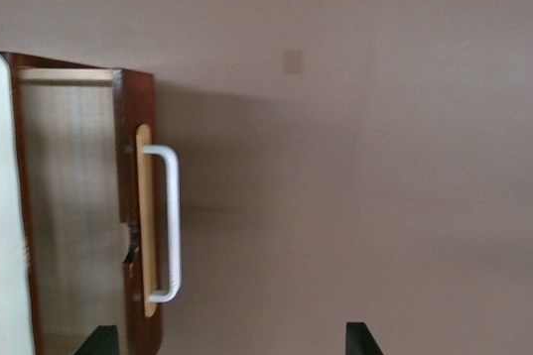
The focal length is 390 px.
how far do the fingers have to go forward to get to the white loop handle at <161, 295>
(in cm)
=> 24.7
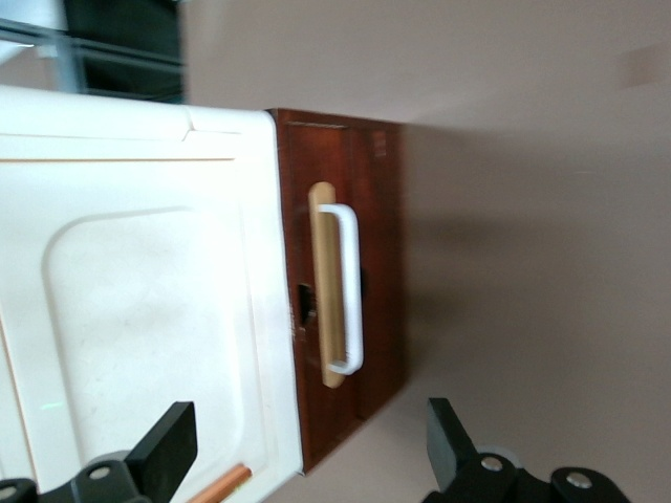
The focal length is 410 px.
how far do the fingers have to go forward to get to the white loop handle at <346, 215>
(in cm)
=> 22.5
